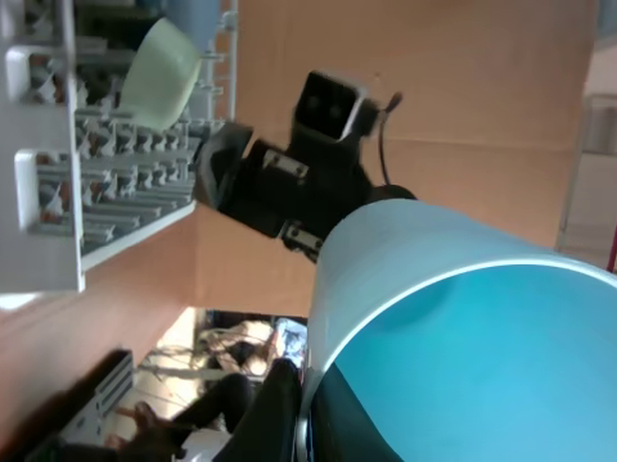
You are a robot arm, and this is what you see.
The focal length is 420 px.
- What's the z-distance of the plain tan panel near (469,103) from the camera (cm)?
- 85cm
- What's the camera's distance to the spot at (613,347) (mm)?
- 91mm
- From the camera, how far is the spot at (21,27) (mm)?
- 289mm
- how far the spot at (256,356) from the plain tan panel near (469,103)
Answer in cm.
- 303cm
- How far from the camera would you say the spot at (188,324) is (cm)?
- 346cm
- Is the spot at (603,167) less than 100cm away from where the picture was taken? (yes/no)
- No
